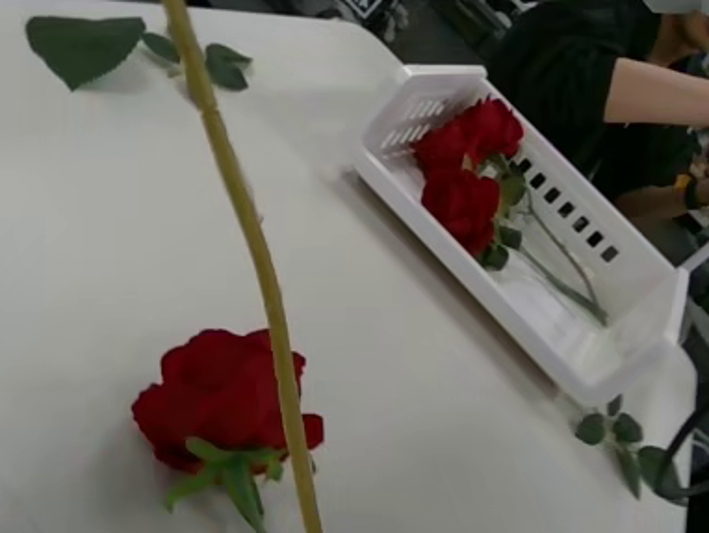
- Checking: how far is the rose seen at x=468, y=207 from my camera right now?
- 0.722 m
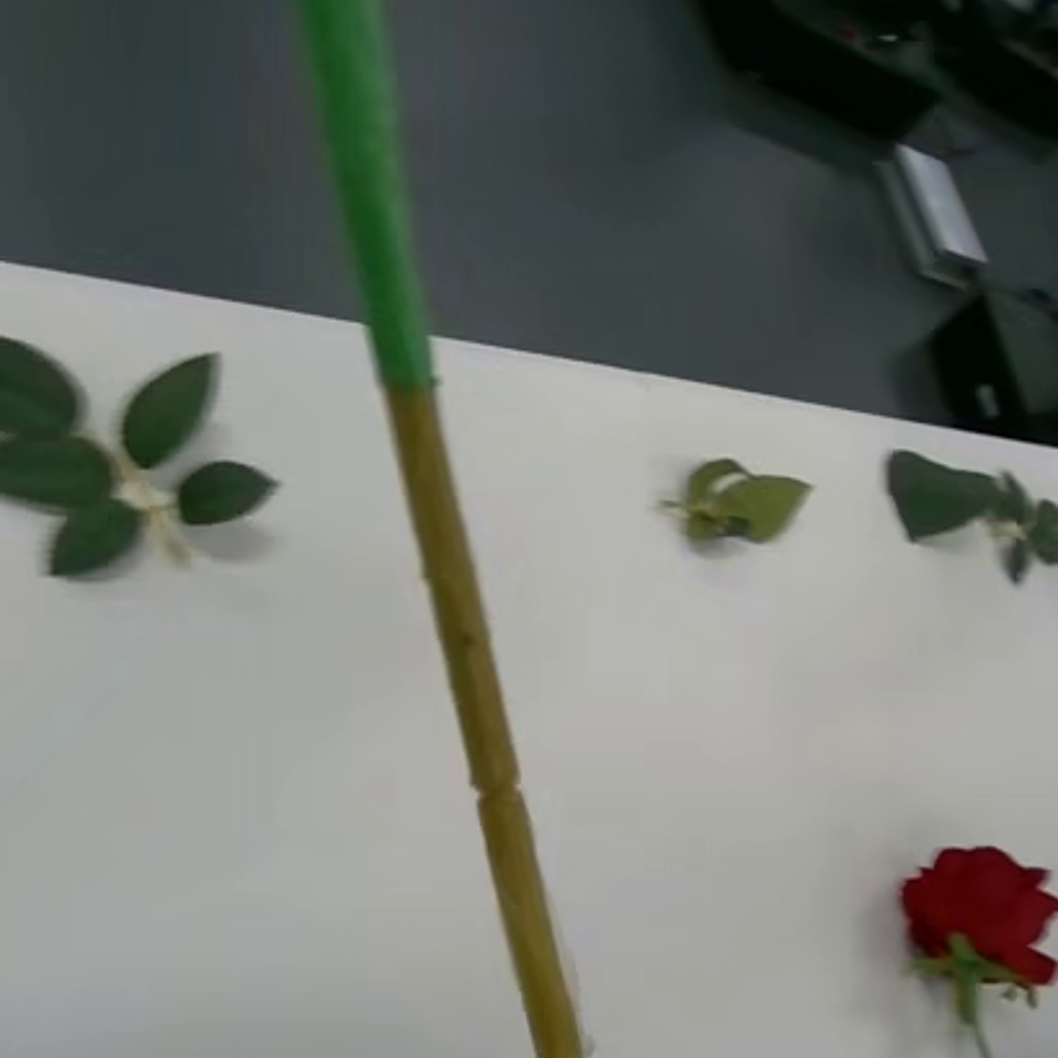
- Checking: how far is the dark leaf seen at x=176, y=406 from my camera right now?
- 0.441 m
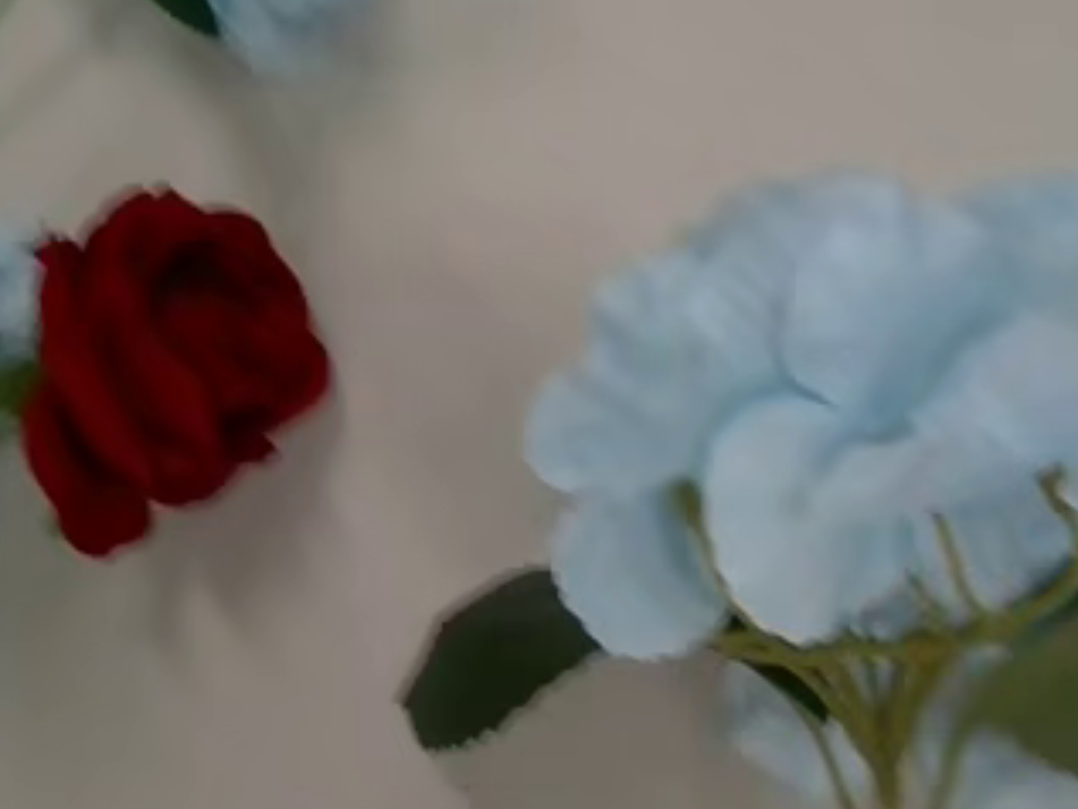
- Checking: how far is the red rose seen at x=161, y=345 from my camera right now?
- 0.309 m
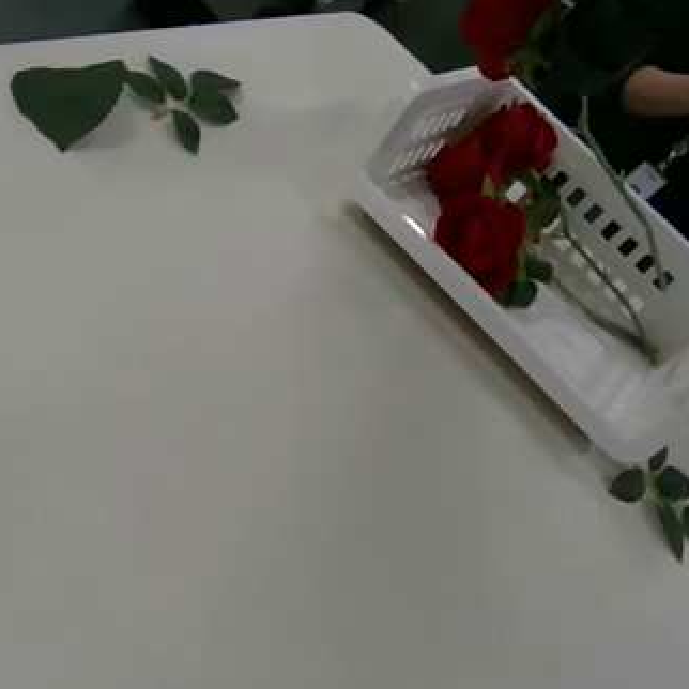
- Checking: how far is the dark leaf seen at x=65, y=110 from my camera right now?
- 0.629 m
